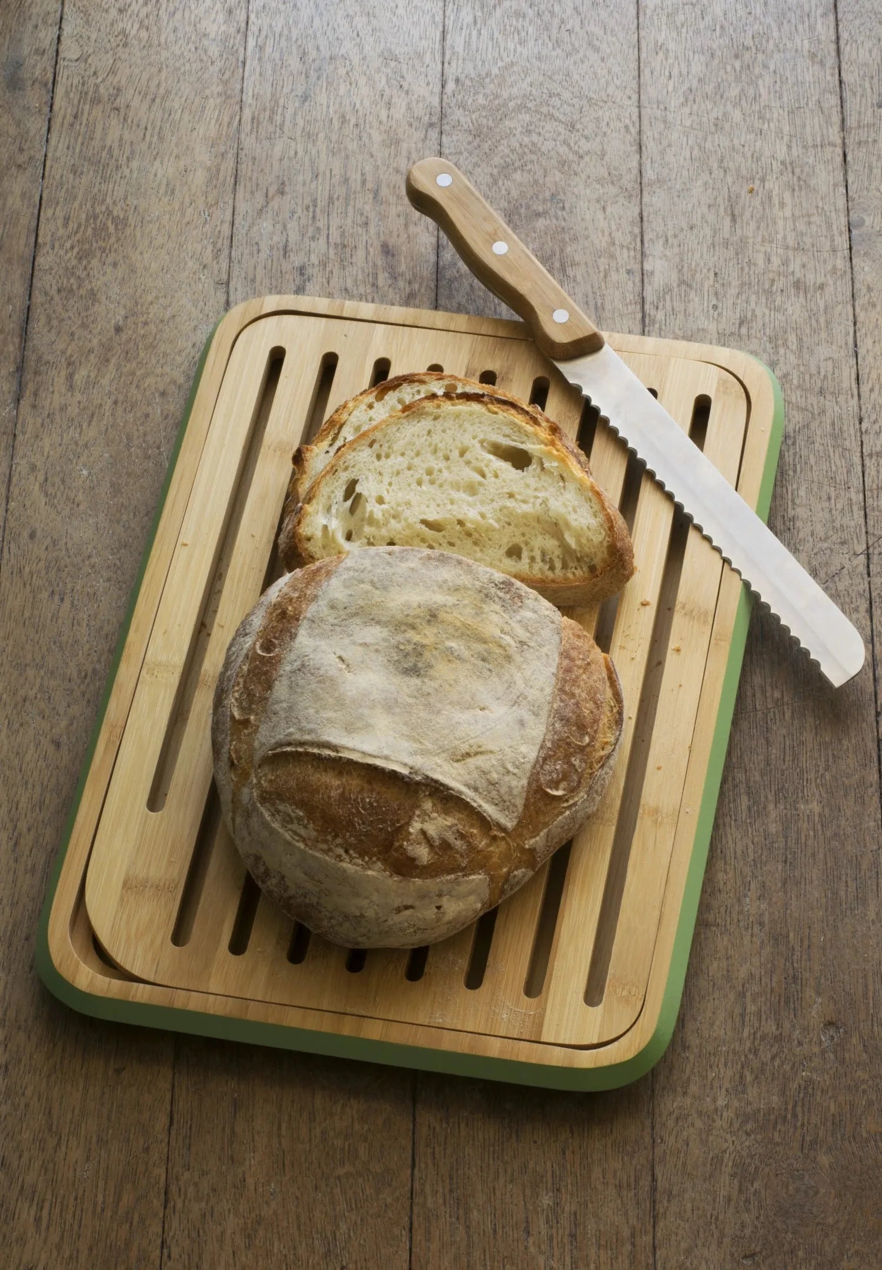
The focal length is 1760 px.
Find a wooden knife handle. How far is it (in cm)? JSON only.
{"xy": [501, 258], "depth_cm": 88.0}
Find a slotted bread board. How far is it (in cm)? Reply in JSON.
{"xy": [590, 895], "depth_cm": 79.2}
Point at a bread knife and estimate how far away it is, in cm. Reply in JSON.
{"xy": [636, 418], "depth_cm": 85.3}
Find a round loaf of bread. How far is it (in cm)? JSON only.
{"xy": [406, 742], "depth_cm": 72.0}
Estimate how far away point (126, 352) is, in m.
0.919
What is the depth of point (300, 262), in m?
0.936
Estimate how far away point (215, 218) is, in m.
0.944
